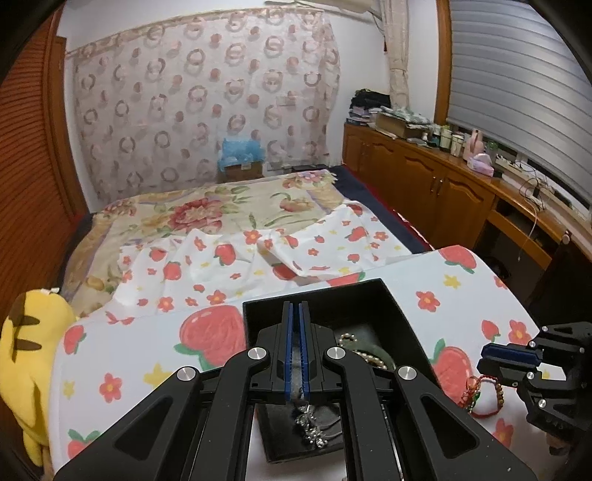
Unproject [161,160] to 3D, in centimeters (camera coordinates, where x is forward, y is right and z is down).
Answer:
(153.9, -110.7, -75.3)

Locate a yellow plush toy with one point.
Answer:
(29, 351)

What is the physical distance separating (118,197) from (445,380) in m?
2.30

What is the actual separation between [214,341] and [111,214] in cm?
112.3

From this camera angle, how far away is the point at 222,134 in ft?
5.36

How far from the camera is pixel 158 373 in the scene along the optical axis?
17.3 centimetres

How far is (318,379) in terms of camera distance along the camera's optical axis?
68mm

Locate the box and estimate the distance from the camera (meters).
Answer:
[333,292], 0.194 meters

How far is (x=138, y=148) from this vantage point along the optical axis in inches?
54.64

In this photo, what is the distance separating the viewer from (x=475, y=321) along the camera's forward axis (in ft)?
0.71

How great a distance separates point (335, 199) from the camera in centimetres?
106.4

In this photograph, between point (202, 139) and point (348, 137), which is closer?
point (202, 139)

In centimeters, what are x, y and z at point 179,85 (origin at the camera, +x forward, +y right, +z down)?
(122.7, -89.5, -128.1)

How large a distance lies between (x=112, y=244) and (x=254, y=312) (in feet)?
2.92

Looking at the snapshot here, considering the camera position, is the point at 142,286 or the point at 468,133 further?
the point at 468,133

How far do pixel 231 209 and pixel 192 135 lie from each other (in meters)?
1.07

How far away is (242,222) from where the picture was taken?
91.0cm

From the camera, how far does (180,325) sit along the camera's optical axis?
221mm

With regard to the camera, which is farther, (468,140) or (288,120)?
(288,120)
